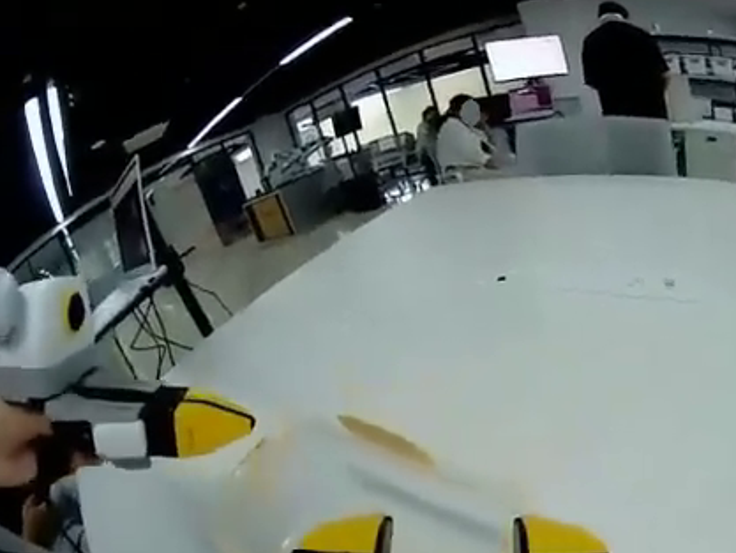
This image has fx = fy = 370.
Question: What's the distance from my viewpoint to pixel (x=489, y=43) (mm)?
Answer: 2336 mm

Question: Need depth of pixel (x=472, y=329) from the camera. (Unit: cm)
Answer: 37.3 cm

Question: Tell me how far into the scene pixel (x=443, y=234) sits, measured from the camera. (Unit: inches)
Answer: 27.3 in

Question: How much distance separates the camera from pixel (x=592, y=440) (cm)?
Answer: 19.7 cm

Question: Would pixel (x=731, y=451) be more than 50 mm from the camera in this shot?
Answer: yes

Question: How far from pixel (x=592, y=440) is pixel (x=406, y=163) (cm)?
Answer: 534.7 cm

